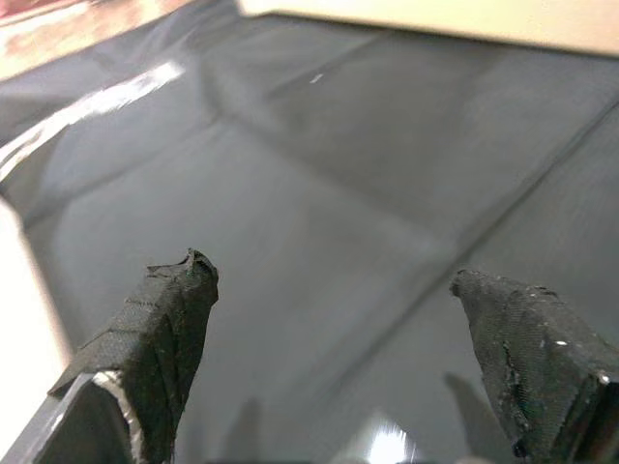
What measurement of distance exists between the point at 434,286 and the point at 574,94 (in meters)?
0.204

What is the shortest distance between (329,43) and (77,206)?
0.285 meters

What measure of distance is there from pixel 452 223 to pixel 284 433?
145mm

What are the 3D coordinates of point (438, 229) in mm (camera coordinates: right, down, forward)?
(73, -1, 229)

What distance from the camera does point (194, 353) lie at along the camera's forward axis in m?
0.085

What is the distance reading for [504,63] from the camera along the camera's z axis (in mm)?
333

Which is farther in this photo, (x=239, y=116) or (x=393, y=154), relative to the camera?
(x=239, y=116)

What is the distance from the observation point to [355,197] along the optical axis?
257 mm

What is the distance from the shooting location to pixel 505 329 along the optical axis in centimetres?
8.4

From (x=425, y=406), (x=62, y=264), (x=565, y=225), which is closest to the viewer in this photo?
(x=425, y=406)

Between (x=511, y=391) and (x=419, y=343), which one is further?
(x=419, y=343)

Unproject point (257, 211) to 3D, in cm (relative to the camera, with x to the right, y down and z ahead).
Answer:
(-3.7, -1.3, 26.2)

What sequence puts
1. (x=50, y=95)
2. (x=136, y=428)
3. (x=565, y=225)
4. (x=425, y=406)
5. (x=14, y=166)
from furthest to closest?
(x=50, y=95) > (x=14, y=166) > (x=565, y=225) > (x=425, y=406) > (x=136, y=428)

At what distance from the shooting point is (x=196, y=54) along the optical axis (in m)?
0.437

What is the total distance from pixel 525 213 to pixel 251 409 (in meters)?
0.184

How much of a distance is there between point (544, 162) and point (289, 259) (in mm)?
175

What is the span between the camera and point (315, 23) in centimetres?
44.3

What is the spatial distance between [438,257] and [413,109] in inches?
5.79

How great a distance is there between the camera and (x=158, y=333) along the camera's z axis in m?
0.069

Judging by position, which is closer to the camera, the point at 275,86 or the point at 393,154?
the point at 393,154

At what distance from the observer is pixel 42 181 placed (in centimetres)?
31.9

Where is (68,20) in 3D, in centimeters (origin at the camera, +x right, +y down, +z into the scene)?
(-46.5, -40.0, 74.6)

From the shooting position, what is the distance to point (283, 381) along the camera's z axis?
18.3cm
